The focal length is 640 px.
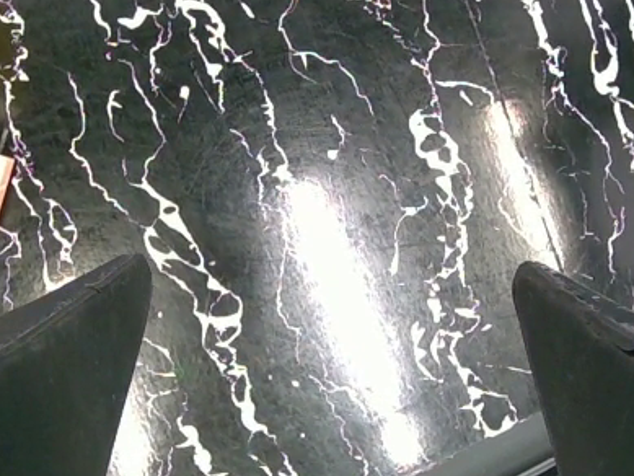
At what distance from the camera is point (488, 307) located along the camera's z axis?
390 millimetres

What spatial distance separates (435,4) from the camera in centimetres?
37.5

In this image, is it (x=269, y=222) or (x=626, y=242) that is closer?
(x=269, y=222)

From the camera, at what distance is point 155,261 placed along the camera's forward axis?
1.158ft

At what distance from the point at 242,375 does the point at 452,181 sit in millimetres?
167

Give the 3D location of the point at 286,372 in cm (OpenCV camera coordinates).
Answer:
(-1.7, 7.6, 36.9)

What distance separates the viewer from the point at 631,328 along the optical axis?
0.328 feet

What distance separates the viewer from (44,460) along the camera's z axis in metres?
0.10

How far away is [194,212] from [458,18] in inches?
7.77

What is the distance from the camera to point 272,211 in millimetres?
363

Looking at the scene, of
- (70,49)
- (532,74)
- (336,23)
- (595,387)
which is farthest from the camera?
(532,74)

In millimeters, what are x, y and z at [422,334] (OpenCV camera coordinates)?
(64, 58, 383)

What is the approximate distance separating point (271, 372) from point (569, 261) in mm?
198

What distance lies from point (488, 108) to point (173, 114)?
18.8 cm

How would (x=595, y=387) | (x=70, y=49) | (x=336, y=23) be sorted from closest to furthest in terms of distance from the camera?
(x=595, y=387)
(x=70, y=49)
(x=336, y=23)

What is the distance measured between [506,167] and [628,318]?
0.30 meters

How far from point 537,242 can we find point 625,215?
0.216ft

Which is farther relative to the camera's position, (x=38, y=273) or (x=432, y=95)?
(x=432, y=95)

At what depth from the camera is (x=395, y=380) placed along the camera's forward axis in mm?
381

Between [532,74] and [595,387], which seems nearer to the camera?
[595,387]

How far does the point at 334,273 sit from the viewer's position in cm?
37.2

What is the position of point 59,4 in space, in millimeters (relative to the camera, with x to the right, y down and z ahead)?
(-138, -126, 337)

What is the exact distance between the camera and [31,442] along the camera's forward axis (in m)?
0.10
